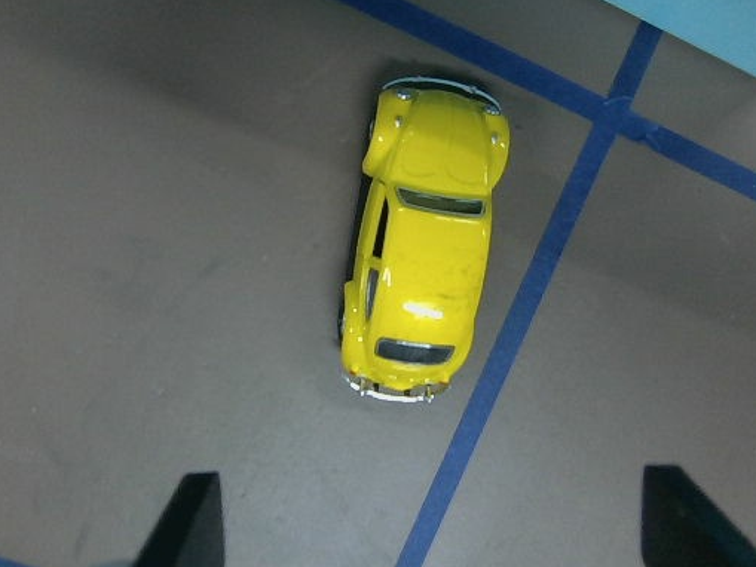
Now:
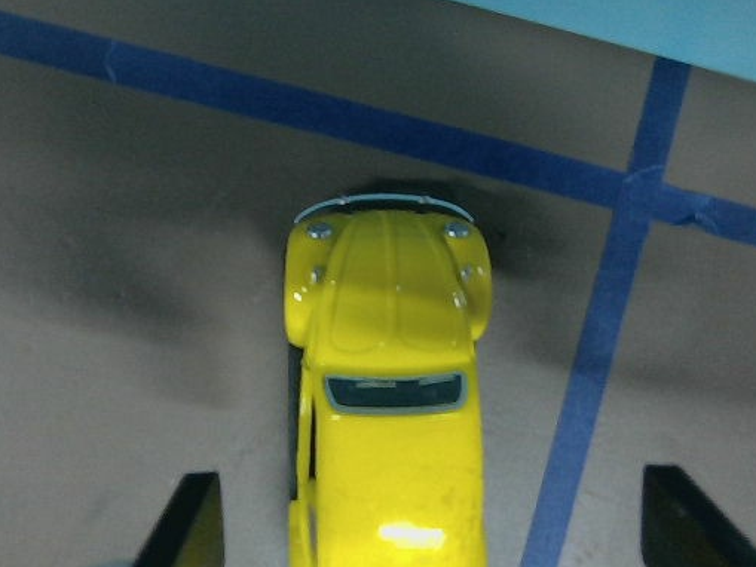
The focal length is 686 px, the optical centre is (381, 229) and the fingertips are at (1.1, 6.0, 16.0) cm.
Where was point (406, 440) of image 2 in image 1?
[445, 231]
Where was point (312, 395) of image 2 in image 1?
[384, 199]
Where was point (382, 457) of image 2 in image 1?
[428, 239]
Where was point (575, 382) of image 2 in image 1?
[547, 237]
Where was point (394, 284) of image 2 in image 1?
[449, 136]
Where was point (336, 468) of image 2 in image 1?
[399, 240]
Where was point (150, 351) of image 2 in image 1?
[264, 162]
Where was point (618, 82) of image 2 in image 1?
[612, 34]
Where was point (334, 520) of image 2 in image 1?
[392, 273]
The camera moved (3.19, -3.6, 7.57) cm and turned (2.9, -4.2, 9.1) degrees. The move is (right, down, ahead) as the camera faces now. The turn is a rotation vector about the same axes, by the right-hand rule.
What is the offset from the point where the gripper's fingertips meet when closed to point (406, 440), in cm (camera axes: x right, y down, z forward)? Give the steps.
Match in image 1: (445, 231)
Lens distortion: small
Corrected for the turn = (445, 231) rotated by (-2.9, 4.2, -9.1) degrees = (498, 252)
Parallax in y = 252 - 440 = -188 px
Pixels from centre = 252 - 229 = 23 px
Depth = (focal length × move down - pixels from centre × move ahead) / parallax = (686 × (-3.6) - 23 × 7.57) / (-188) = (-2469.6 - 174.11) / (-188) = -2643.71 / (-188) = 14.1 cm
Right of the camera = (x - centre x) × depth / focal length = (406 - 381) × 14.1 / 686 = 0.5 cm
Down from the camera = (y - centre y) × depth / focal length = (440 - 229) × 14.1 / 686 = 4.3 cm
Offset = (right, down, depth) - fingertips = (0.5, 4.3, 14.1) - (1.1, 6.0, 16.0) = (-0.6, -1.7, -1.9) cm
Would the fingertips close on that exact spot? no
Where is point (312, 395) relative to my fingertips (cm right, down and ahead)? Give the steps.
Match in image 1: (384, 199)
Lens distortion: small
Corrected for the turn = (384, 199) rotated by (-2.9, 4.2, -9.1) degrees = (432, 229)
Parallax in y = 229 - 395 = -166 px
Pixels from centre = 229 - 229 = 0 px
Depth = (focal length × move down - pixels from centre × move ahead) / parallax = (686 × (-3.6) - 0 × 7.57) / (-166) = (-2469.6 - 0) / (-166) = -2469.6 / (-166) = 14.9 cm
Right of the camera = (x - centre x) × depth / focal length = (312 - 381) × 14.9 / 686 = -1.5 cm
Down from the camera = (y - centre y) × depth / focal length = (395 - 229) × 14.9 / 686 = 3.6 cm
Offset = (right, down, depth) - fingertips = (-1.5, 3.6, 14.9) - (1.1, 6.0, 16.0) = (-2.6, -2.4, -1.1) cm
Would the fingertips close on that exact spot? no
